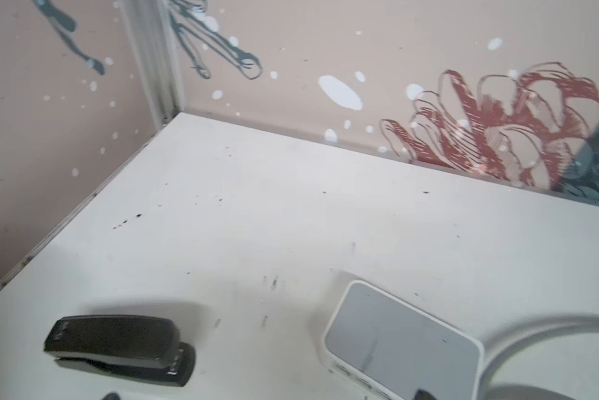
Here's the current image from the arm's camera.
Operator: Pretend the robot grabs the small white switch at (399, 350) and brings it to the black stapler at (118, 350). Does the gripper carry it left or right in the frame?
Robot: left
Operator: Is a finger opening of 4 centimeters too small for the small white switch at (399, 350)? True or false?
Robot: True.
